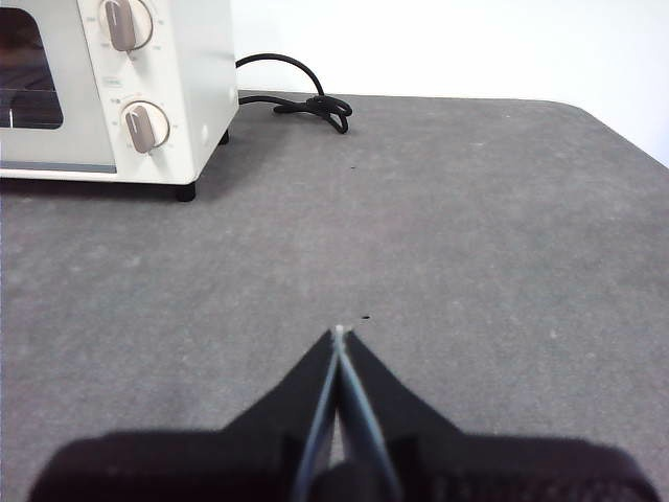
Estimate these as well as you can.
What distance separates the oven at (115, 85) from the camera in inches?
Answer: 14.1
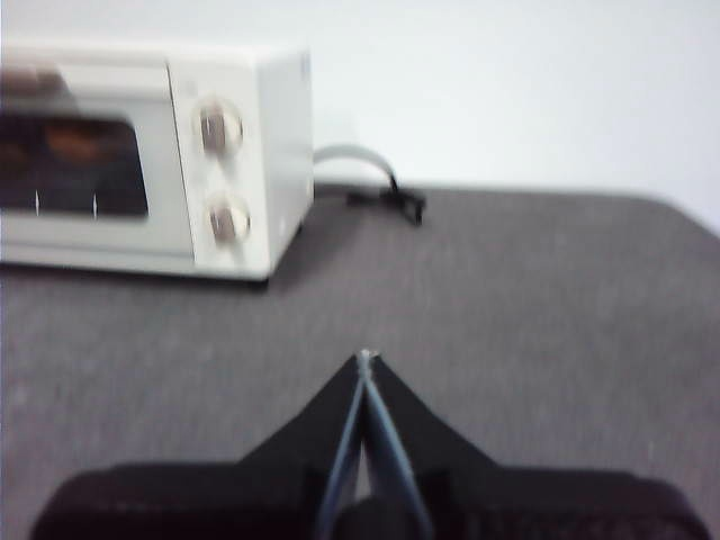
What distance separates the potato at (78, 140) from the camera in inches?
Answer: 15.7
